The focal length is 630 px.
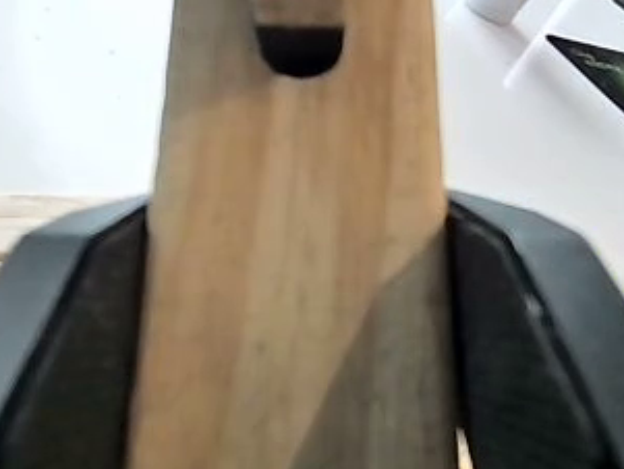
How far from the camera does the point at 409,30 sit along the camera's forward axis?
0.300 ft

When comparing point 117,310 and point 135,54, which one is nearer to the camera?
point 117,310

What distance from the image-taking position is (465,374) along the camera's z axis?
8.3cm

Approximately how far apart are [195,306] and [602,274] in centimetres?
4.9

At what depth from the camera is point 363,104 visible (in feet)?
0.291

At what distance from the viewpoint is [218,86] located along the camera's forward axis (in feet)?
0.290

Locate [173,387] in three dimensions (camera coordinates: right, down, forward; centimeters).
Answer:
(-1.8, 1.9, 8.0)

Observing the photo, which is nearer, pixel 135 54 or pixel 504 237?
pixel 504 237

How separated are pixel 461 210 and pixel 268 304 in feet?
0.098

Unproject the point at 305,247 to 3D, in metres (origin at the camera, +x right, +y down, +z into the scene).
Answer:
(-0.001, 0.002, 0.084)

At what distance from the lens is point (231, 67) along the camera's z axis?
8.9cm

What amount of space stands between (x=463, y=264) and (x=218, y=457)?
0.040 metres

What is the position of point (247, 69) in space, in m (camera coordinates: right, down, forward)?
(-0.009, -0.024, 0.089)

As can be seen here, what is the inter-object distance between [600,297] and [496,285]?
1.2cm

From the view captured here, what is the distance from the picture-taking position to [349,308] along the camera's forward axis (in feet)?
0.272

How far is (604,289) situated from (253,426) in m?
0.044

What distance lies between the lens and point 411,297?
0.275 feet

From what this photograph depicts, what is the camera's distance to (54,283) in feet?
0.225

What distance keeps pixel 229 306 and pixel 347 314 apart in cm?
1.5

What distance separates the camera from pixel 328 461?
0.260 ft
